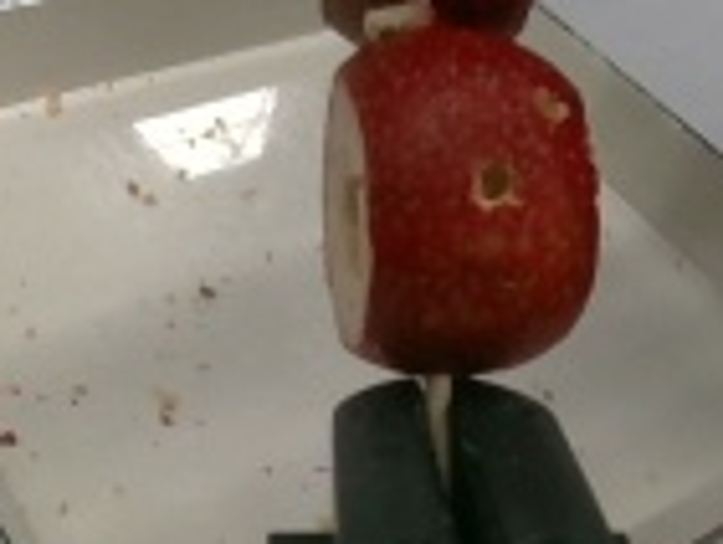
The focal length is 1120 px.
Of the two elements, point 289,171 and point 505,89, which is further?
point 289,171

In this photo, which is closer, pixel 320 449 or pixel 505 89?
pixel 505 89

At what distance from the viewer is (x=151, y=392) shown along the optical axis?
170 millimetres

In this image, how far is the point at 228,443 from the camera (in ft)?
0.54

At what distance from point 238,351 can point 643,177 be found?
93mm

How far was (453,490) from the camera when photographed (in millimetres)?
91

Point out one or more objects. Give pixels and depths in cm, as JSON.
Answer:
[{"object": "tray", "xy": [2, 310], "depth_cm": 17.6}]

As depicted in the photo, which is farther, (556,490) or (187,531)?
(187,531)

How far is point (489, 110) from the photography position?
9.1 cm

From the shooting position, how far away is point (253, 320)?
185mm

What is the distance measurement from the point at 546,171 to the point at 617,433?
0.330 ft

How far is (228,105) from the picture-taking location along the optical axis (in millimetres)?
226

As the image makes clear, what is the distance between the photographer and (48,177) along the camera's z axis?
0.20 meters

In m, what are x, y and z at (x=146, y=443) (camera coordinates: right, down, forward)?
(-0.032, 0.026, 0.163)

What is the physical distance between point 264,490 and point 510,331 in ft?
0.25

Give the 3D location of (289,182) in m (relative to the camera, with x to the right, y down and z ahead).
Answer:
(-0.014, -0.016, 0.212)

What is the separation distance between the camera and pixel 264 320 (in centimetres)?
18.5
